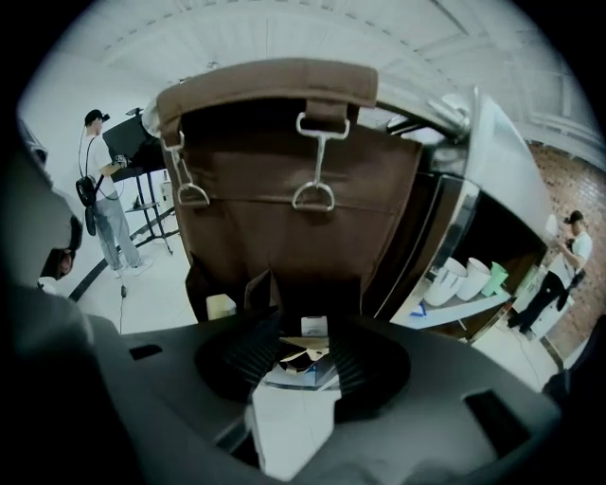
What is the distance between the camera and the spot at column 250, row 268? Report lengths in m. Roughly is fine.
0.15 m

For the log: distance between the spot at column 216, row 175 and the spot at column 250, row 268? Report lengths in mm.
102 mm

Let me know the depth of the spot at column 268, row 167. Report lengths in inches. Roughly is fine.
4 in

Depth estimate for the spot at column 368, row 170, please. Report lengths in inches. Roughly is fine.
4 in

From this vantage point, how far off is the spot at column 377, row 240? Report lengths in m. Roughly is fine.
0.13 m

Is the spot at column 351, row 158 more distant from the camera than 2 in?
yes

